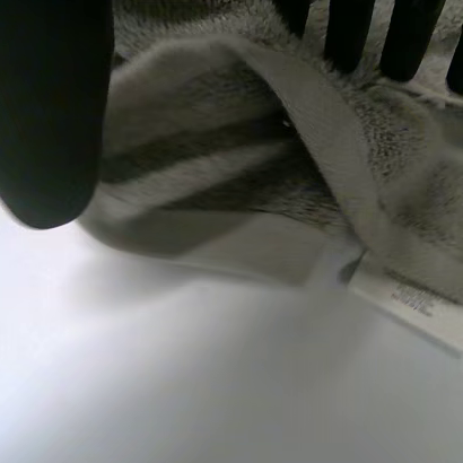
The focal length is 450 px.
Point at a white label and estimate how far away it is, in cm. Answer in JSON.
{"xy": [448, 323], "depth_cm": 16.3}
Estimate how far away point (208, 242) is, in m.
0.16
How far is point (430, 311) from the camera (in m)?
0.16
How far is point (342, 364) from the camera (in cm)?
15.3
